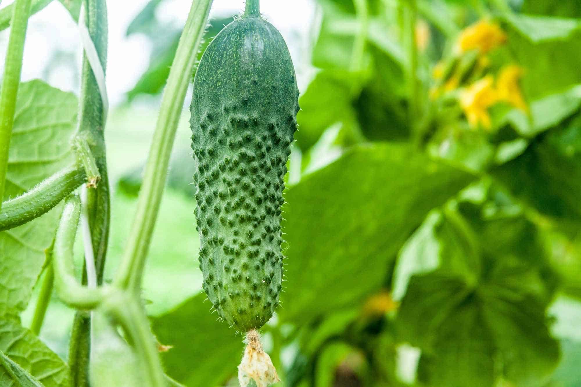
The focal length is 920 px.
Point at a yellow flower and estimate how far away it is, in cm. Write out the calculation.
Location: (478, 102)
Edge pixels: (473, 127), (486, 75)
Size in the image = √((486 - 473)² + (127 - 75)²) = 54 px
Actual size ≈ 3.1 cm
Depth = focal length × actual size / size in the image = 920 × 3.1 / 54 = 52.8 cm
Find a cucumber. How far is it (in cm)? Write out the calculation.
Location: (243, 167)
Edge pixels: (238, 329), (245, 13)
Size in the image = √((245 - 238)² + (329 - 13)²) = 316 px
Actual size ≈ 11.3 cm
Depth = focal length × actual size / size in the image = 920 × 11.3 / 316 = 32.9 cm
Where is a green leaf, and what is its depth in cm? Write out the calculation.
Location: (356, 223)
Edge pixels: (278, 311), (421, 156)
Size in the image = √((421 - 278)² + (311 - 156)²) = 211 px
Actual size ≈ 12.0 cm
Depth = focal length × actual size / size in the image = 920 × 12.0 / 211 = 52.3 cm
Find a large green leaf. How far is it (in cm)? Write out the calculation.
Location: (481, 297)
Edge pixels: (479, 384), (484, 186)
Size in the image = √((484 - 479)² + (384 - 186)²) = 198 px
Actual size ≈ 12.4 cm
Depth = focal length × actual size / size in the image = 920 × 12.4 / 198 = 57.6 cm
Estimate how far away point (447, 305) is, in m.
0.573
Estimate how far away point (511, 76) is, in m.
0.536
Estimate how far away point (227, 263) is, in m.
0.321
